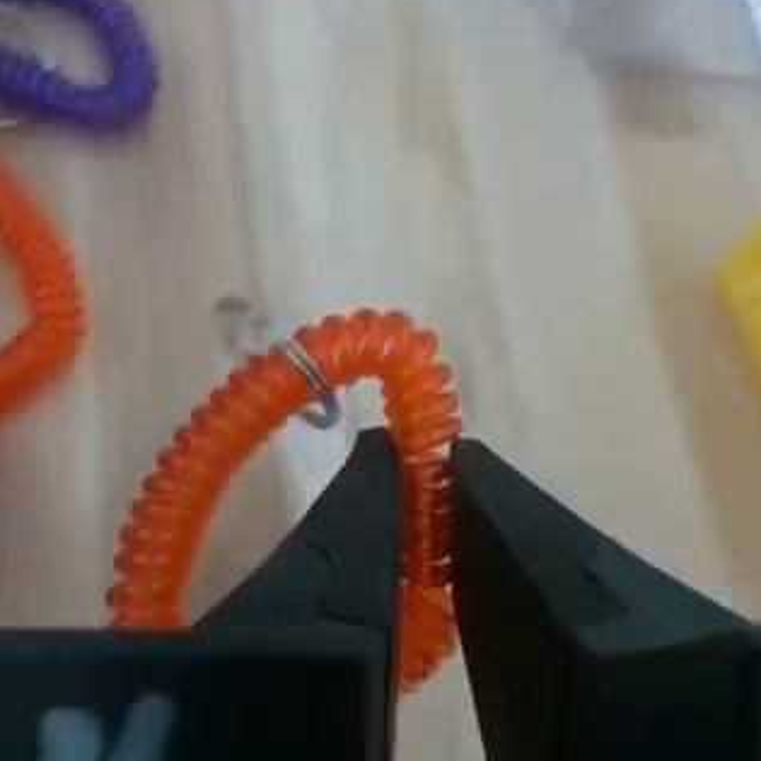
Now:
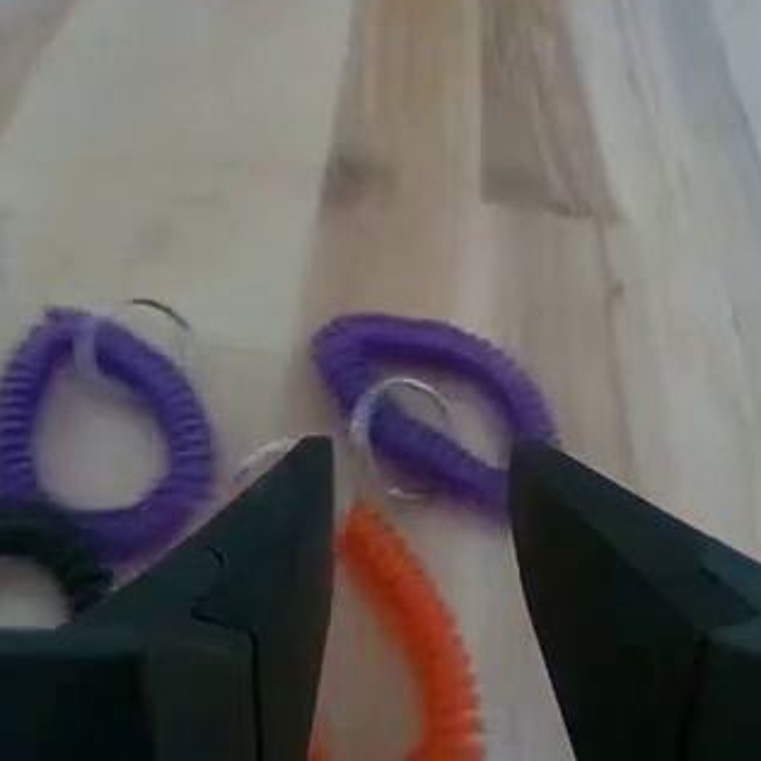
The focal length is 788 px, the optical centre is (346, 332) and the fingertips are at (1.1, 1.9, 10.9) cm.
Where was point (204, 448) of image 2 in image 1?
out of view
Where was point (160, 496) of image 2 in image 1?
out of view
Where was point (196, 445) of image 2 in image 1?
out of view
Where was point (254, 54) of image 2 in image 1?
out of view
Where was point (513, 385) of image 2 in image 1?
[108, 9]
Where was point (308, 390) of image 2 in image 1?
out of view
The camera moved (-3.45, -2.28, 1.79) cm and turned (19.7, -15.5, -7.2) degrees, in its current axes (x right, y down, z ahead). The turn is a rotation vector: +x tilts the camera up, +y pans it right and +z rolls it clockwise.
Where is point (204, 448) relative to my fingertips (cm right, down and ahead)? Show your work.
In image 1: out of view, so can't triangulate
Depth by eye ≈ 15.4 cm
Right of the camera = (x - centre x) · depth / focal length = (204 - 346) · 15.4 / 788 = -2.8 cm
Down from the camera = (y - centre y) · depth / focal length = (448 - 332) · 15.4 / 788 = 2.3 cm
From the fingertips = (right, down, depth) - fingertips = (-2.8, 2.3, 15.4) - (1.1, 1.9, 10.9) = (-3.9, 0.4, 4.5) cm
Would the fingertips close on that exact spot? no
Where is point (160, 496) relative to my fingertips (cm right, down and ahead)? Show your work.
In image 1: out of view, so can't triangulate
Depth by eye ≈ 14.7 cm
Right of the camera = (x - centre x) · depth / focal length = (160 - 346) · 14.7 / 788 = -3.5 cm
Down from the camera = (y - centre y) · depth / focal length = (496 - 332) · 14.7 / 788 = 3.1 cm
From the fingertips = (right, down, depth) - fingertips = (-3.5, 3.1, 14.7) - (1.1, 1.9, 10.9) = (-4.6, 1.2, 3.8) cm
Would the fingertips close on that exact spot? no
